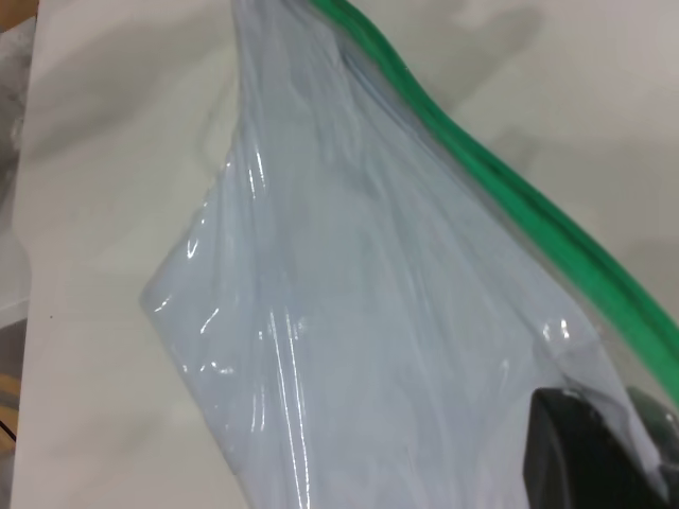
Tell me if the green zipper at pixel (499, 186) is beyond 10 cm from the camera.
Yes.
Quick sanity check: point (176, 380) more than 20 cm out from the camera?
Yes.
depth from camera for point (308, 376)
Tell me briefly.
It's 30.5 cm away.
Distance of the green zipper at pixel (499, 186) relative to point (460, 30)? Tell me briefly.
They're about 11.9 cm apart.
